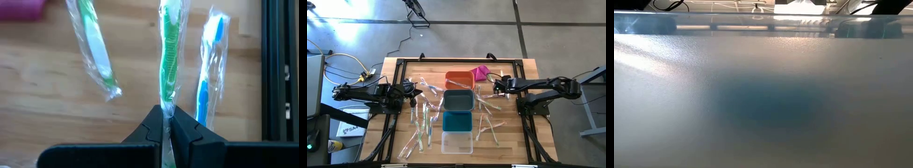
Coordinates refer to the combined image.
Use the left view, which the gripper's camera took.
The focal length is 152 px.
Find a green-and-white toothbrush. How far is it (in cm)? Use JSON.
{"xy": [95, 46], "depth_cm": 14.5}
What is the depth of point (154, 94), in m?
0.14
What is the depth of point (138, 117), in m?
0.14
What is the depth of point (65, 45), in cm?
14.5
